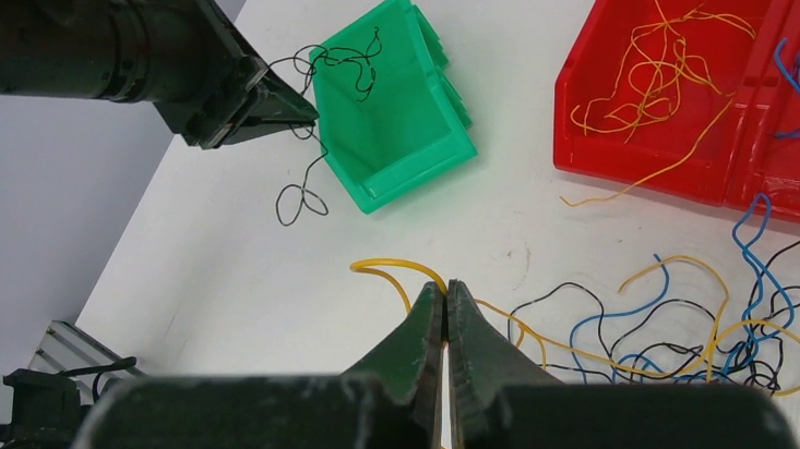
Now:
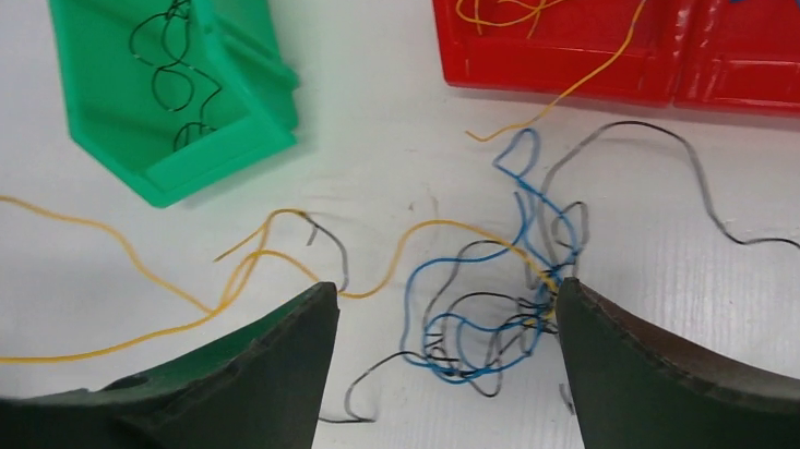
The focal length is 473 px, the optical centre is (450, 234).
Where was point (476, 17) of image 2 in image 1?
[584, 124]
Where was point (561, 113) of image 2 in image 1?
[639, 202]
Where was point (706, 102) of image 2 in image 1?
[751, 206]
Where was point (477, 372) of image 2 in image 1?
hidden
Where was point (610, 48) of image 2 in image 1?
[679, 157]
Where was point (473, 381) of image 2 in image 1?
hidden
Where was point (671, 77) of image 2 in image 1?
[723, 183]
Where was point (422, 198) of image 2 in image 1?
[519, 249]
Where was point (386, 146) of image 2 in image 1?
[500, 206]
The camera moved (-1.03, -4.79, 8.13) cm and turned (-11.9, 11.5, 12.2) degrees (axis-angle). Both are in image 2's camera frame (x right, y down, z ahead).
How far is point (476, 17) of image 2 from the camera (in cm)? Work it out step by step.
In image 1: (584, 124)
Lens distortion: small
Corrected for the turn = (584, 124) rotated by (11.9, -11.5, -12.2) degrees = (455, 2)
Shift in x = 455 - 476 = -21 px
Pixels from centre = 455 - 450 = 5 px
Depth = (focal length * move right - pixels from centre * move ahead) / shift = (473 * (-1.03) - 5 * 8.13) / (-21) = (-487.19 - 40.65) / (-21) = -527.84 / (-21) = 25.1 cm
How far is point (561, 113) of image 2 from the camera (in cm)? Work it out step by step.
In image 1: (639, 202)
Lens distortion: small
Corrected for the turn = (639, 202) rotated by (11.9, -11.5, -12.2) degrees = (521, 76)
Shift in x = 521 - 561 = -40 px
Pixels from centre = 521 - 450 = 71 px
Depth = (focal length * move right - pixels from centre * move ahead) / shift = (473 * (-1.03) - 71 * 8.13) / (-40) = (-487.19 - 577.23) / (-40) = -1064.42 / (-40) = 26.6 cm
